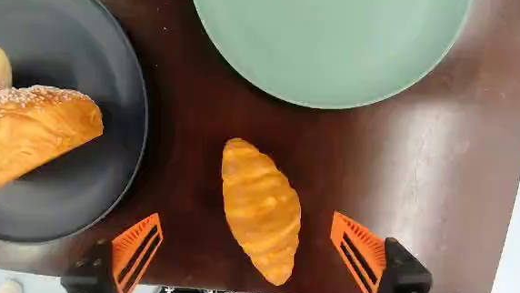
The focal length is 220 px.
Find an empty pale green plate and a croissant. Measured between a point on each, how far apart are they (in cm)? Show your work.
Empty pale green plate: pixel (333, 20), depth ≈ 20.0 cm
Croissant: pixel (261, 212), depth ≈ 18.0 cm
Offset in the image plane ≈ 18.9 cm
Depth offset = 20.0 - 18.0 = 2.0 cm
Distance = √(offset in the image plane² + depth offset²) = √(18.9² + 2.0²) = 19.0 cm
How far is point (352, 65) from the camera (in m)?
0.204
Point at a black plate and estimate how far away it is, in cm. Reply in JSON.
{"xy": [65, 192], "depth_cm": 21.8}
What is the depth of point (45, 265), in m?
0.234
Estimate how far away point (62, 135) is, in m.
0.167
